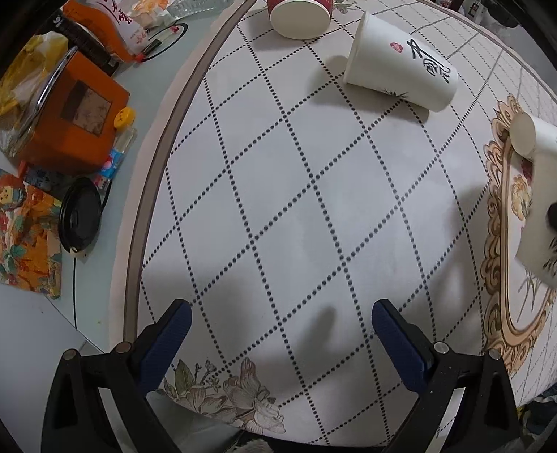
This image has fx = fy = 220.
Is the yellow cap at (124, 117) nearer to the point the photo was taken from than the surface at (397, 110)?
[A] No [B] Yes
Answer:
[A] No
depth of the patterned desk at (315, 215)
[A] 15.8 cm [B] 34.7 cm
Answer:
[A] 15.8 cm
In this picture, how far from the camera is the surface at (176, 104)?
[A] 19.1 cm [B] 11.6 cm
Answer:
[A] 19.1 cm
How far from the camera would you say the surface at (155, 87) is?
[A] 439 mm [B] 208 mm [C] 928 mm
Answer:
[B] 208 mm
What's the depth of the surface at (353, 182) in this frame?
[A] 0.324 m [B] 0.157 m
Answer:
[B] 0.157 m
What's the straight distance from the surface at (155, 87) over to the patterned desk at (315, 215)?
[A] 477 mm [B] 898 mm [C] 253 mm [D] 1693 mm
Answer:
[C] 253 mm
